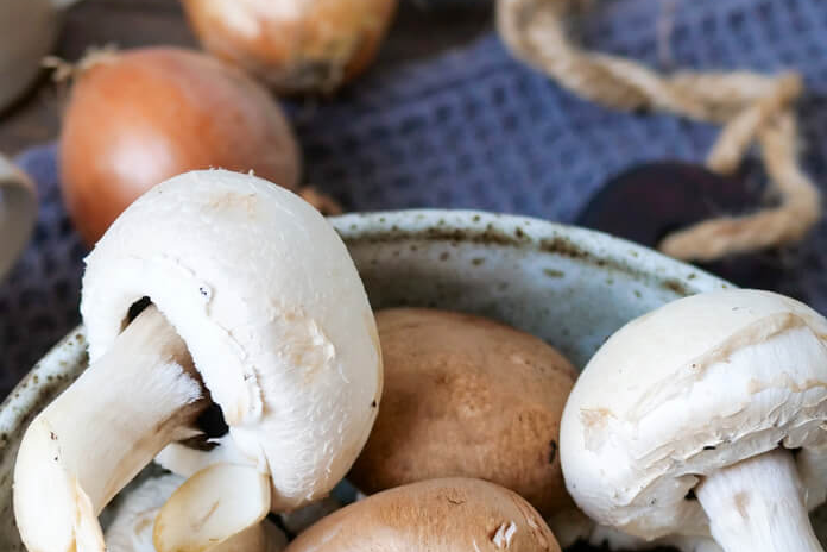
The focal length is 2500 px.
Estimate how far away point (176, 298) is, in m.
0.402
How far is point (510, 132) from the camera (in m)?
0.595
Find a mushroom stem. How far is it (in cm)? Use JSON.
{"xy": [102, 438], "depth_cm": 40.9}
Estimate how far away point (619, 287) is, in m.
0.456
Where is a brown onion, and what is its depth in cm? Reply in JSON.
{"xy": [163, 130], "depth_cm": 53.7}
